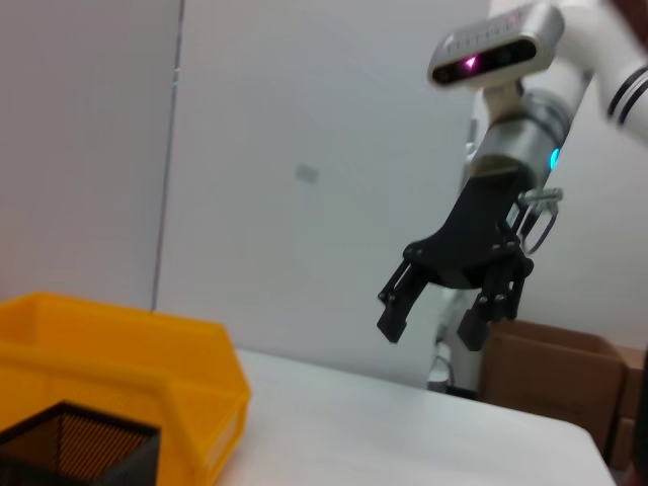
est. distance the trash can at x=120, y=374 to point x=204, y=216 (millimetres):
461
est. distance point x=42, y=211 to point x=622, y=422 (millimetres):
2423
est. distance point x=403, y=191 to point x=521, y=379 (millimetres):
1990
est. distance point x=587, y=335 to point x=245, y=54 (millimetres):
2443
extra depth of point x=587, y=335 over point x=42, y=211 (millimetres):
2168
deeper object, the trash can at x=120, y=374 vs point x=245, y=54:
point x=245, y=54
